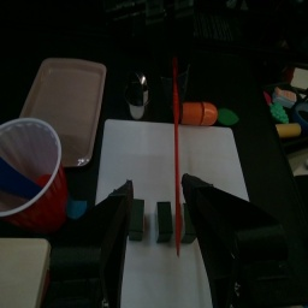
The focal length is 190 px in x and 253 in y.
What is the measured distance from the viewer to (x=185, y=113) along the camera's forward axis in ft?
1.047

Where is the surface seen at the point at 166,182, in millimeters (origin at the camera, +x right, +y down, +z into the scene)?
(18, 32, 283)

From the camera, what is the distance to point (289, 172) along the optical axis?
315 millimetres

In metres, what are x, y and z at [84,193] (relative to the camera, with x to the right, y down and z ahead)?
(-0.100, 0.041, 0.264)

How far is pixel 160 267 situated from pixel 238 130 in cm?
23.6

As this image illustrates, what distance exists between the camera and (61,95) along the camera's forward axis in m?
0.337

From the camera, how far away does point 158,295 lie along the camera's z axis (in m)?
0.220

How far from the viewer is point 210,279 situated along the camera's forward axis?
0.333 feet

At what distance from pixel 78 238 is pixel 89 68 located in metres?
0.348

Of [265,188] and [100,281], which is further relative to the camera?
[265,188]

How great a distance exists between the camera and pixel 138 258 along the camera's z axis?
234 millimetres

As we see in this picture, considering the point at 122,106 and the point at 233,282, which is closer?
the point at 233,282

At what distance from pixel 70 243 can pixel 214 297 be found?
0.078 meters

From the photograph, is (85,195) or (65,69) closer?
(85,195)

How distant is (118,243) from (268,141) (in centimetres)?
33.5

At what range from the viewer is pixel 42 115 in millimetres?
318

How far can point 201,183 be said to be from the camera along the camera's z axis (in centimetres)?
12.0

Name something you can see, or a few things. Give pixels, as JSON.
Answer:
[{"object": "blade", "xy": [177, 144]}]
